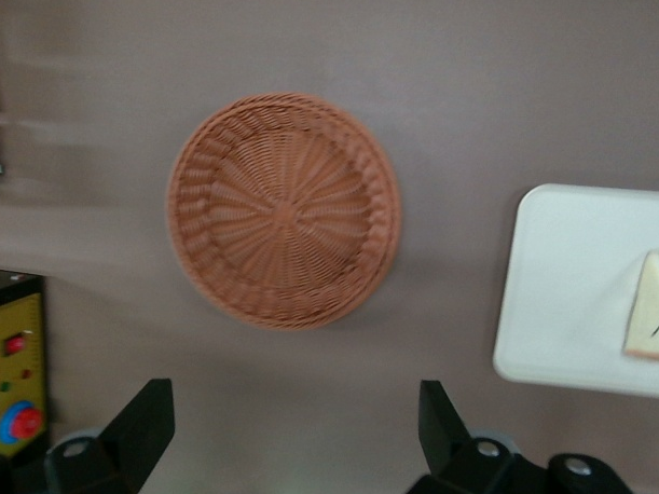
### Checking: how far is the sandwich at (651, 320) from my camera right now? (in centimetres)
Roughly 54.1 cm.

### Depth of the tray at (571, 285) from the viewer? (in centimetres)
About 54.4 cm.

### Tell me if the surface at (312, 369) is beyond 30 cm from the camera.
yes

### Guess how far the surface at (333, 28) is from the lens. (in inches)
Approximately 20.4 in.

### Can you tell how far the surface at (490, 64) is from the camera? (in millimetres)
I'd estimate 508 mm.

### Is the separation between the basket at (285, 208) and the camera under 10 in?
no

